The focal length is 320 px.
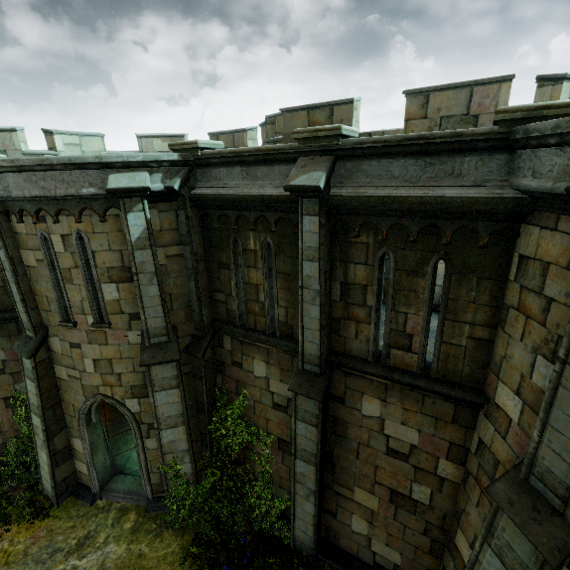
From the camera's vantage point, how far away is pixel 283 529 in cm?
907

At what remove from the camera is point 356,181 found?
5.82 metres

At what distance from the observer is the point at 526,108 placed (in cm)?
417

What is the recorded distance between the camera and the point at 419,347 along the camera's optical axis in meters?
6.31

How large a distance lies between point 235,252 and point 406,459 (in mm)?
6182

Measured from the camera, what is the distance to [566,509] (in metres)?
4.05

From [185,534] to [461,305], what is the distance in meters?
9.87

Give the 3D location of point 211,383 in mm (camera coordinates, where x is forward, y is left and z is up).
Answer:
(9571, 2233, -2961)

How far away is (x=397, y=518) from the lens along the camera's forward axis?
7.55 metres

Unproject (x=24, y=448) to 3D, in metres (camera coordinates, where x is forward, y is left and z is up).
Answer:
(11.21, 9.20, -5.75)

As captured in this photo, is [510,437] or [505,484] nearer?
[505,484]

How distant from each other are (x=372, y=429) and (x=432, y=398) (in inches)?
64.8

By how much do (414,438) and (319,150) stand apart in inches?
246

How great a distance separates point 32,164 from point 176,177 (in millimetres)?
2968

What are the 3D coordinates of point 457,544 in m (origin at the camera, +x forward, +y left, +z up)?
(6.65, -3.55, -5.35)

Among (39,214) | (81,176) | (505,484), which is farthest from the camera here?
(39,214)

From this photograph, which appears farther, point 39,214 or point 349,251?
point 39,214

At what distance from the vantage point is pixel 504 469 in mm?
5361

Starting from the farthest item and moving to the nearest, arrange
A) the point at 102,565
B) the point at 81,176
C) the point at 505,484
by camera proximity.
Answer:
1. the point at 102,565
2. the point at 81,176
3. the point at 505,484

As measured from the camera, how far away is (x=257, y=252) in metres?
7.67

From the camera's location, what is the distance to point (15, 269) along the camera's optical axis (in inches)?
330

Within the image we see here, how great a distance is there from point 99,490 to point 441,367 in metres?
11.2

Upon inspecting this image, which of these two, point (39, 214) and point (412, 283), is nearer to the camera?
point (412, 283)
